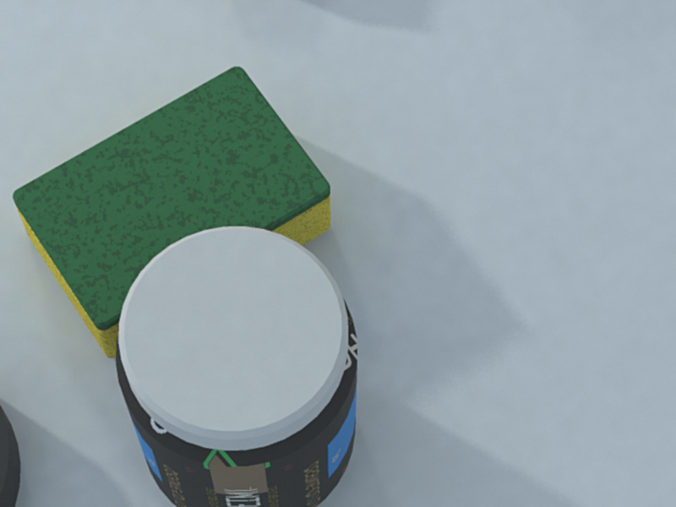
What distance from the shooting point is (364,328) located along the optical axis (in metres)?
0.63

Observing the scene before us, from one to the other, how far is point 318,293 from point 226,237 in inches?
1.42

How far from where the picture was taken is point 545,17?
688 mm

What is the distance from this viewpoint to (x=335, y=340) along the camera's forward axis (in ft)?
1.69

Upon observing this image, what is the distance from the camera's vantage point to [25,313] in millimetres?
632

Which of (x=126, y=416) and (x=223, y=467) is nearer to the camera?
(x=223, y=467)

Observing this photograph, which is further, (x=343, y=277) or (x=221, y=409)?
(x=343, y=277)

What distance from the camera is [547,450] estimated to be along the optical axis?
0.61 meters

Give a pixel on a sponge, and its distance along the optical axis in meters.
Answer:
[170,193], 0.614 meters

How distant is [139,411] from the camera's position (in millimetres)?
524

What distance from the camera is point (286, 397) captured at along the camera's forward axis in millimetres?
507

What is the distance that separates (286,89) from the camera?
2.209 feet

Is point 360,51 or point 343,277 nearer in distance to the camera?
point 343,277

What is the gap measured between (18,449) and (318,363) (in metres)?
0.15

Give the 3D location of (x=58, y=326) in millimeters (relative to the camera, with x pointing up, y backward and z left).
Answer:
(-28, -629, 107)

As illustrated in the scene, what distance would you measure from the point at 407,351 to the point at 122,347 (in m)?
0.14

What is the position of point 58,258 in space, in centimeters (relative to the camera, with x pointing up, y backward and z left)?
(-0.2, -60.3, 10.3)

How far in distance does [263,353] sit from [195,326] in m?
0.02
